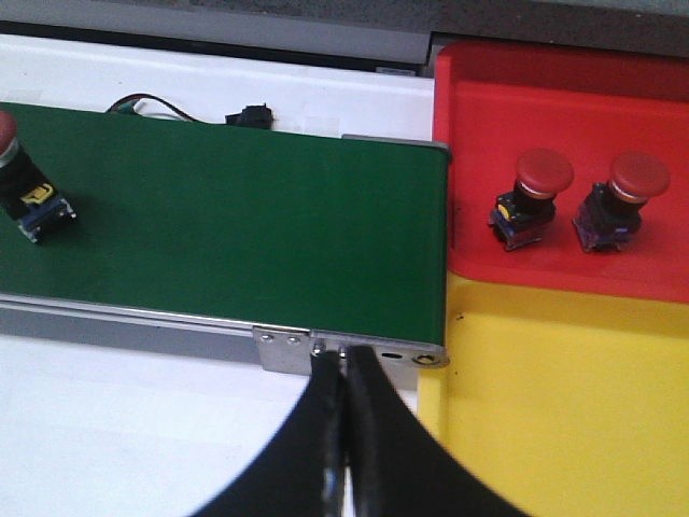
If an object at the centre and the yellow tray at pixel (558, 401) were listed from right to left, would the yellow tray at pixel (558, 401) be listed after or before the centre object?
before

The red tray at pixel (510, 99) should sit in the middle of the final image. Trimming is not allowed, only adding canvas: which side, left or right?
right

